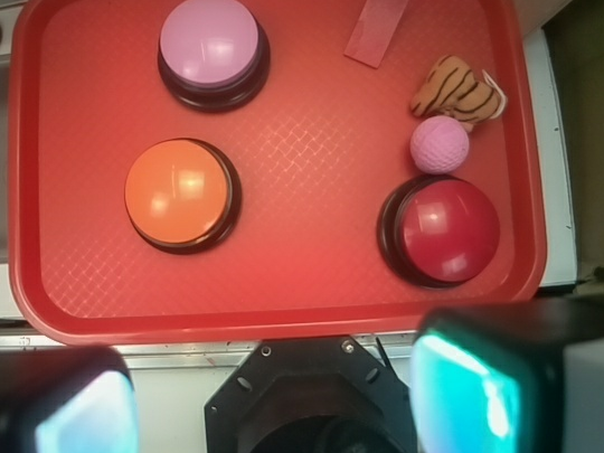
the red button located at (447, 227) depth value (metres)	0.259
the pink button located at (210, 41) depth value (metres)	0.257
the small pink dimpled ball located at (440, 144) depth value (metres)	0.261
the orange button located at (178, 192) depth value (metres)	0.252
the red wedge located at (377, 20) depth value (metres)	0.293
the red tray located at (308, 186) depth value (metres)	0.291
